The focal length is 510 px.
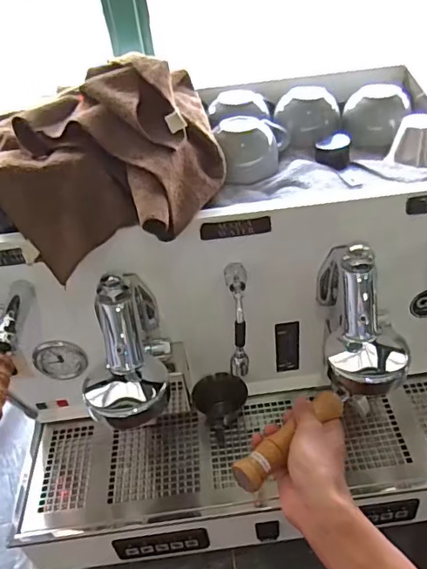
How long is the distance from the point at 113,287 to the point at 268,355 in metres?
0.24

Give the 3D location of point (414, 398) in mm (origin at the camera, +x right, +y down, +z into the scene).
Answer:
(290, 165, 702)

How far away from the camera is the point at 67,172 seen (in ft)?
1.85

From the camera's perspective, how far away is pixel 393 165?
632 mm

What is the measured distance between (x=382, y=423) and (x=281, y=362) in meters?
0.16

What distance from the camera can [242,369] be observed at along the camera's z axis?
60.8 cm

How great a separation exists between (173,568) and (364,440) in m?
0.32

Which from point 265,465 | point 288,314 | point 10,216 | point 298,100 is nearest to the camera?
point 265,465

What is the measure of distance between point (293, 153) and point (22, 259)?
1.203ft

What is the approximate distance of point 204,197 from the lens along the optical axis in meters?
0.57

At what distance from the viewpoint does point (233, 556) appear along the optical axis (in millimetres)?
683

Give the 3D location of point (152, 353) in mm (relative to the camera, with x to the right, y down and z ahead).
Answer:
(-73, 84, 610)

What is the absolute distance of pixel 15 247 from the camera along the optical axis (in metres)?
0.57

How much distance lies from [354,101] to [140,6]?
1.199ft

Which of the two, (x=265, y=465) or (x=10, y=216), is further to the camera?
(x=10, y=216)

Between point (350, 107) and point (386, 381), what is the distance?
38.0cm

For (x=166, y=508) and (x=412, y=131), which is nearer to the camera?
(x=412, y=131)

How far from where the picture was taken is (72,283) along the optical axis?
62.2 centimetres

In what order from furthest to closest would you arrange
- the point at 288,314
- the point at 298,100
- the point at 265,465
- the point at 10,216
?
1. the point at 298,100
2. the point at 288,314
3. the point at 10,216
4. the point at 265,465

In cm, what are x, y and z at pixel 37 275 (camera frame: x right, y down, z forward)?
(-20.3, -0.7, 60.7)

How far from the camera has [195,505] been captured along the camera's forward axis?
73.6 cm

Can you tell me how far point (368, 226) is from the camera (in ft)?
1.94

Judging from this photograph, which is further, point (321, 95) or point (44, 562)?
point (321, 95)
